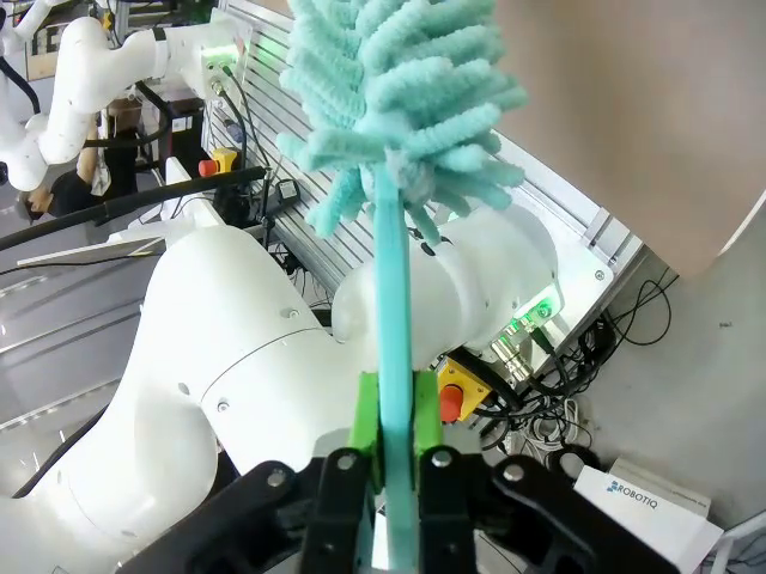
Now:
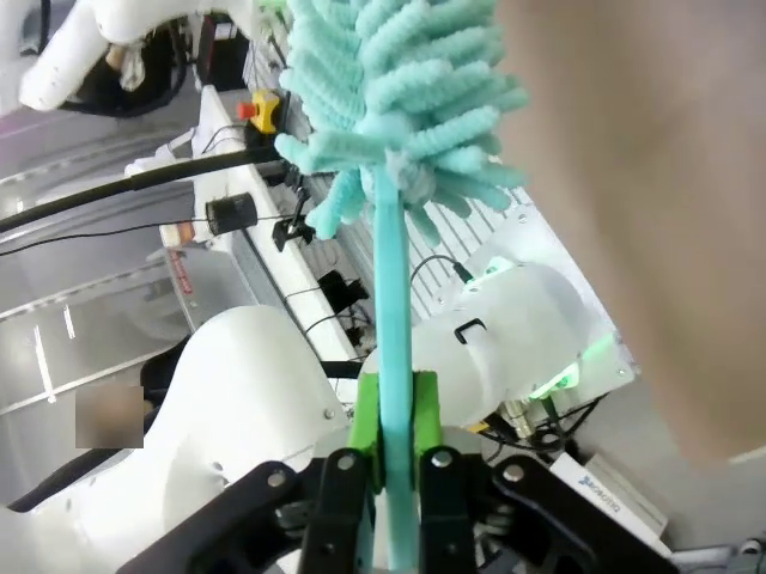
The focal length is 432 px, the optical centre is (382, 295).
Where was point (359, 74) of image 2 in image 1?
moved
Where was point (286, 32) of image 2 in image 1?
[235, 86]
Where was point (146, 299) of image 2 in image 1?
hidden
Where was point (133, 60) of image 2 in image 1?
[98, 167]
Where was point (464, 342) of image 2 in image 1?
[428, 254]
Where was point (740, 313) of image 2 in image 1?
[657, 101]
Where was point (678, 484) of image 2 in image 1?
[709, 460]
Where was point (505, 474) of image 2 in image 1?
on the gripper
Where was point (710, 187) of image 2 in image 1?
[584, 17]
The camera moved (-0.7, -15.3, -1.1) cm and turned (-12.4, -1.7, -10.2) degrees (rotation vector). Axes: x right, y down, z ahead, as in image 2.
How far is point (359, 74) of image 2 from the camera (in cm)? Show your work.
Same point in image 1: it moved, so can't triangulate
Depth ≈ 11.2 cm
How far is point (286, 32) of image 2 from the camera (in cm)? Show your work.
Same point in image 1: (235, 86)
Lens distortion: too large to triangulate
Depth ≈ 71.3 cm
